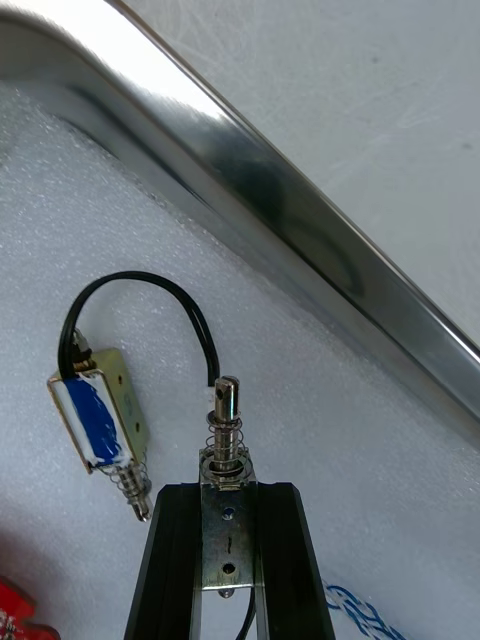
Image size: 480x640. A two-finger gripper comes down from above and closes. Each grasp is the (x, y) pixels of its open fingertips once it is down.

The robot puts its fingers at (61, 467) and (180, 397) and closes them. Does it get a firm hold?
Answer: Yes

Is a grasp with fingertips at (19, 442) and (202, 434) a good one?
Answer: Yes

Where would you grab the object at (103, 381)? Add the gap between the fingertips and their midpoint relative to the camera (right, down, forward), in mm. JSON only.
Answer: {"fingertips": [[48, 441], [176, 405]], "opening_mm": 39, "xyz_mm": [-34, 33, 113]}

